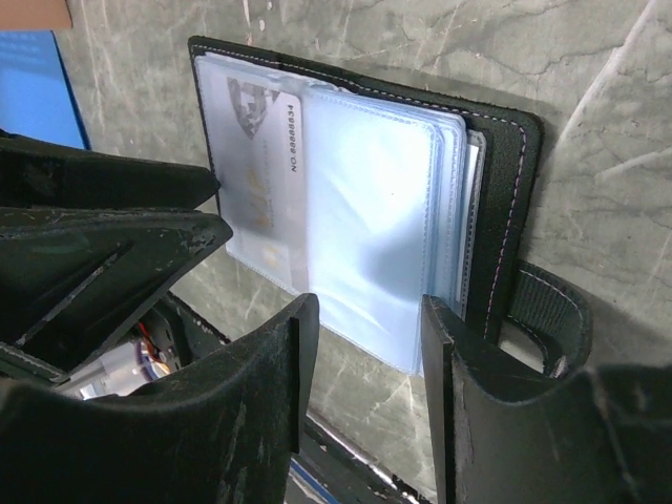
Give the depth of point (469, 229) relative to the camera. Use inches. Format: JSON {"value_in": 4.9}
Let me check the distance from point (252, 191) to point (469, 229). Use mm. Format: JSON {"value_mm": 106}
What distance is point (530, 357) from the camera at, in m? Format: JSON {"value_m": 0.133}
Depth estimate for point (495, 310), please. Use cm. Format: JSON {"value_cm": 13.0}
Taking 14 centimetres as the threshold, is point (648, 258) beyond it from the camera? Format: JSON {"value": false}
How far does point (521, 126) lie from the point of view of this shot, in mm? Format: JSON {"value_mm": 106}
